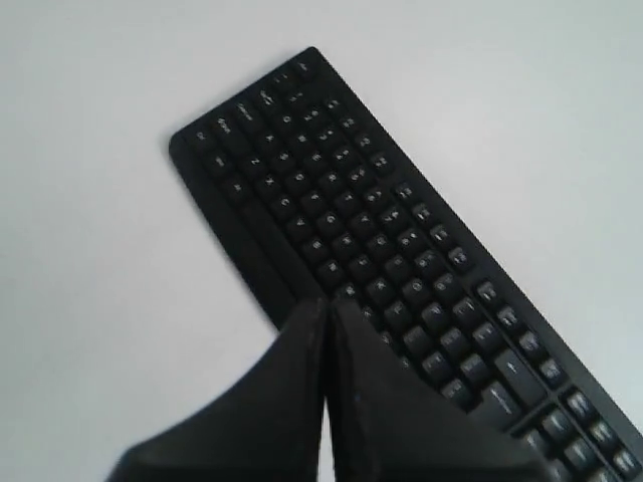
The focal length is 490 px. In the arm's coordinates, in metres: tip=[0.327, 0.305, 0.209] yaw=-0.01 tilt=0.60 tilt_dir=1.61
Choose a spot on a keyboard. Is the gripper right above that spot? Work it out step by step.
Keyboard: at (382, 241)
Going straight down, the gripper lands at: (326, 349)
Offset right in the picture ≈ 0.037 m
Offset up in the picture ≈ 0.072 m
Picture right, in the arm's axes = (cos(yaw), sin(yaw)) = (cos(-0.01), sin(-0.01)) = (1.000, -0.010)
Picture up, in the arm's axes = (-sin(yaw), cos(yaw)) = (0.010, 1.000)
Move = offset right × picture right + offset up × picture up = 0.037 × (1.000, -0.010) + 0.072 × (0.010, 1.000) = (0.038, 0.072) m
Target = tip + move = (0.327, 0.305) + (0.038, 0.072) = (0.365, 0.377) m
Distance to move = √(0.038² + 0.072²) = 0.081 m
Lined up (within 0.02 m)? 0.081 ≥ 0.02, so no
